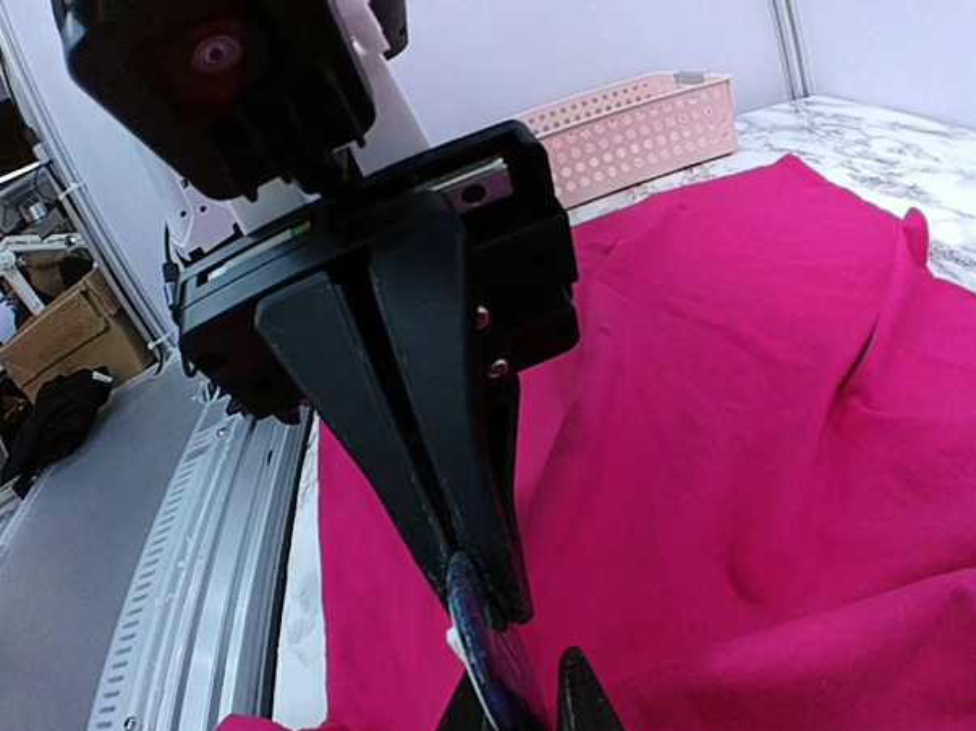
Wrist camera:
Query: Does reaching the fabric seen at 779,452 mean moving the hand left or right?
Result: right
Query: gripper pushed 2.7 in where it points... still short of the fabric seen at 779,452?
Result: yes
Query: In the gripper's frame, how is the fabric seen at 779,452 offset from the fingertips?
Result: right: 4.2 in, down: 1.0 in, forward: 4.5 in
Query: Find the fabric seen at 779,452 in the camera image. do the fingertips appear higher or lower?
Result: lower
